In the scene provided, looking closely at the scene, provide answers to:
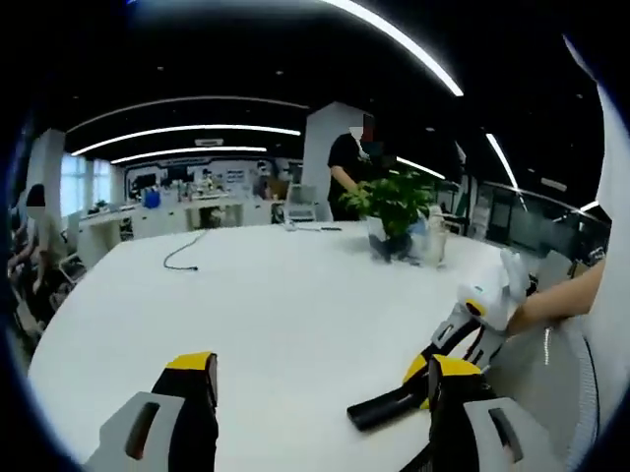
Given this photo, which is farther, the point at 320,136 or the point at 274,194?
the point at 320,136

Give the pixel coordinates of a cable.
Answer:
[185, 268]

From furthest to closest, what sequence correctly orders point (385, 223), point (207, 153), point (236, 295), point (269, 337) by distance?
point (207, 153)
point (385, 223)
point (236, 295)
point (269, 337)

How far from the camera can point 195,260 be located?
58.5cm

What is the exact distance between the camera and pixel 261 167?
4366 millimetres

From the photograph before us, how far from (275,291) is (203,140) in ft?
16.523

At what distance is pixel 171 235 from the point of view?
0.839 meters

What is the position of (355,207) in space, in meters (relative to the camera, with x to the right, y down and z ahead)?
(0.121, -0.191, 0.828)

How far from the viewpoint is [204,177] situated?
12.688 feet

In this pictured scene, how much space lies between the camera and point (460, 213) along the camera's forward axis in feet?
5.191

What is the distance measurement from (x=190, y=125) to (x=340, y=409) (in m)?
4.960

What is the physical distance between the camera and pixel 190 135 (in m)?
3.528

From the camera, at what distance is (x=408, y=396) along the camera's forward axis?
19.6cm

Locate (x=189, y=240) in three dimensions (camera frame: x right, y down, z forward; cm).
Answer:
(-60.6, -6.5, 78.1)

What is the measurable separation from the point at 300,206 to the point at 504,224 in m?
5.132

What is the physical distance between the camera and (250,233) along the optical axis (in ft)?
3.105

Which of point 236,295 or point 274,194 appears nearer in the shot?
point 236,295

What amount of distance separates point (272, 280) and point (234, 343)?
9.35 inches

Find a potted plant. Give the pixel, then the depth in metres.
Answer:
[391, 206], 0.736 metres
